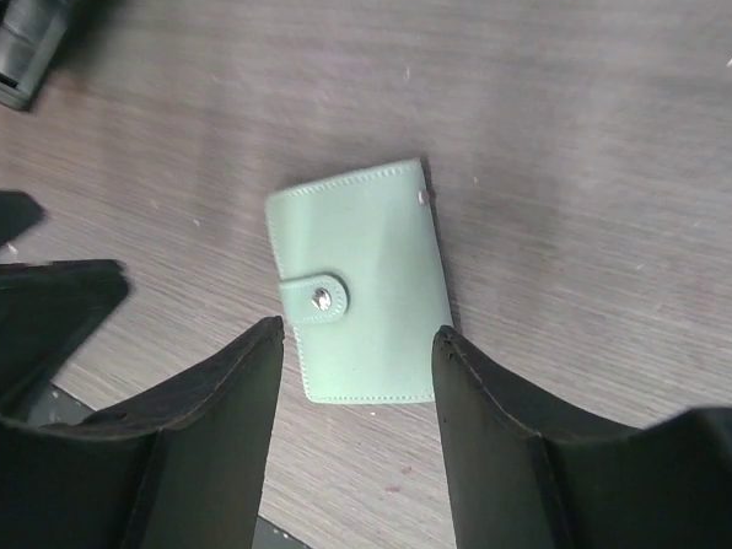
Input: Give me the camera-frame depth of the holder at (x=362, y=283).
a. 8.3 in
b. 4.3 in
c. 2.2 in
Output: a. 8.3 in
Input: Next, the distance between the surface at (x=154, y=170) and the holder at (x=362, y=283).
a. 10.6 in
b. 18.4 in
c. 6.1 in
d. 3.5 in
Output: c. 6.1 in
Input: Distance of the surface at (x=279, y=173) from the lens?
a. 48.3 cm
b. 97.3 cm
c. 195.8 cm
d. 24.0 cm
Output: d. 24.0 cm
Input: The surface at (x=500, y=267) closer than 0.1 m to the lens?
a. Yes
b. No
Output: b. No
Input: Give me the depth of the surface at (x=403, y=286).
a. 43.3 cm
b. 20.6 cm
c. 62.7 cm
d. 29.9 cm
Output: b. 20.6 cm
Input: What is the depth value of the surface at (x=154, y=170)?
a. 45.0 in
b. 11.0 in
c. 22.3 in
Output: b. 11.0 in
